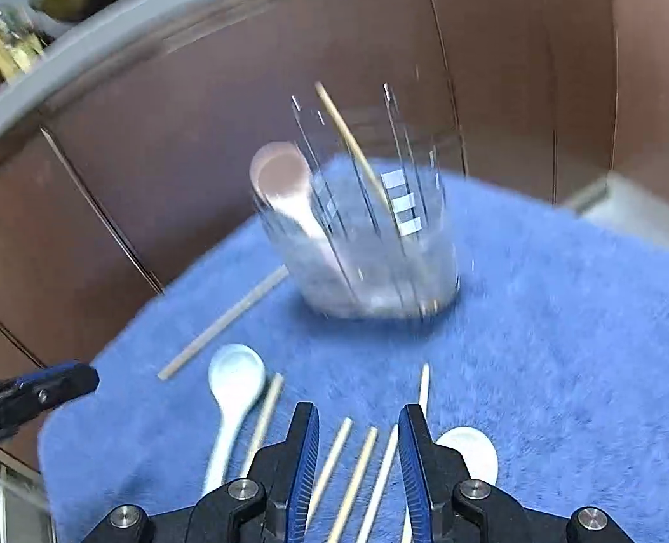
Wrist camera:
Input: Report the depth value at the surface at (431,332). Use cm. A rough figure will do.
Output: 32cm
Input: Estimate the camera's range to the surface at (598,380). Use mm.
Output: 235mm
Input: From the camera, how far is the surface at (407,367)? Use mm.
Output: 300mm
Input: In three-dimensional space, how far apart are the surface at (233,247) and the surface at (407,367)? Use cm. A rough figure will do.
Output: 30cm
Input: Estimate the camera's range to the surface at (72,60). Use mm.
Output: 336mm
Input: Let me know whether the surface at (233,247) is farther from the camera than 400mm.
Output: yes
